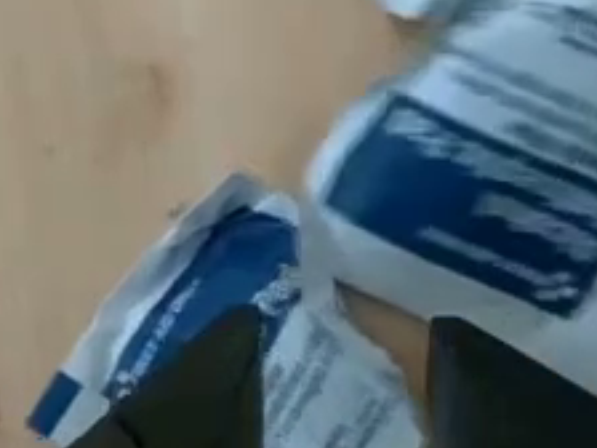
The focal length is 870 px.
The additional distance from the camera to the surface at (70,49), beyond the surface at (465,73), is 2.7 cm.
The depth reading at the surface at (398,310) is 11.8 cm.
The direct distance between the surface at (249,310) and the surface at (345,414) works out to 2.2 cm.
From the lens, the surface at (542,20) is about 10.4 cm away.
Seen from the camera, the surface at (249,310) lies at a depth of 10.8 cm.
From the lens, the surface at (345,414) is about 11.8 cm away.
